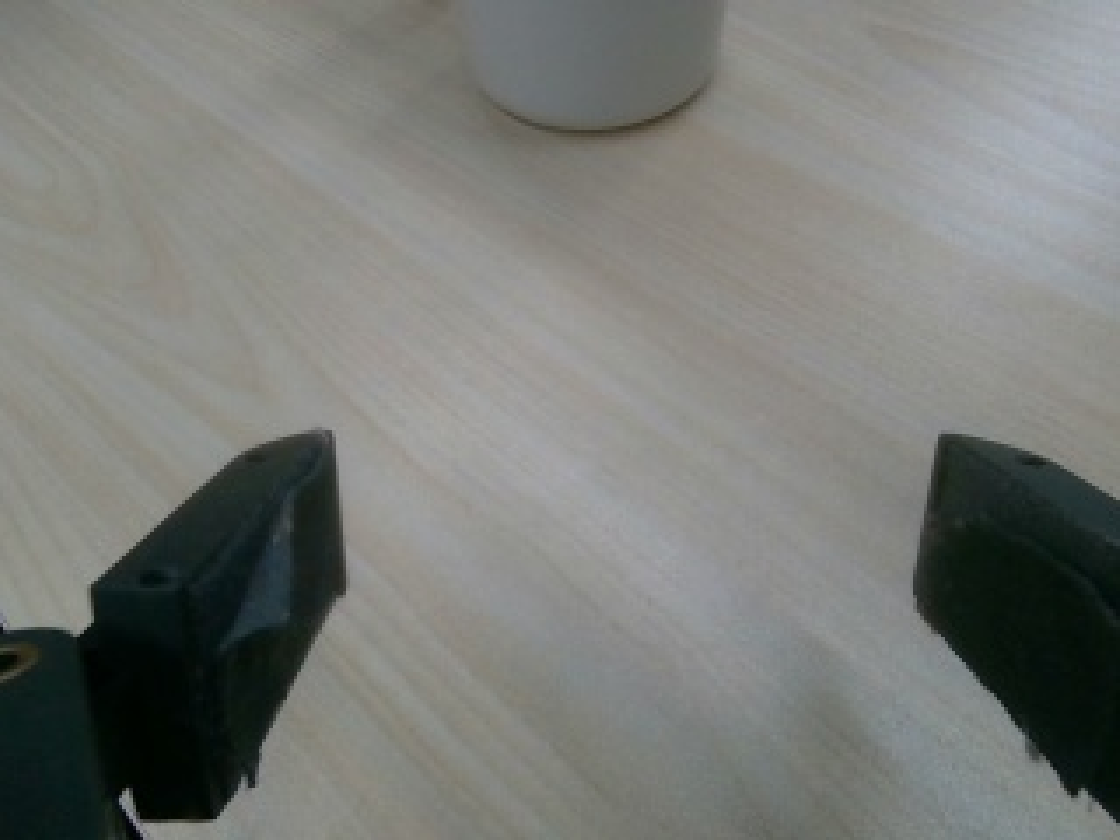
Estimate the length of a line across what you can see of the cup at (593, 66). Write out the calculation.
Actual size ≈ 6.5 cm
Edges: (470, 66), (715, 66)
Size in the image = 715 - 470 = 245 px
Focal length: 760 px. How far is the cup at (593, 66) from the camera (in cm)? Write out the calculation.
Depth = focal length · actual size / size in the image = 760 · 6.5 / 245 = 20.2 cm
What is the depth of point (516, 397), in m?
0.160
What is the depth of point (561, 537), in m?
0.142
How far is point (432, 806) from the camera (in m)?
0.120
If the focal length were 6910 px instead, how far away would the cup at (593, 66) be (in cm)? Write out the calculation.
Depth = focal length · actual size / size in the image = 6910 · 6.5 / 245 = 183.3 cm
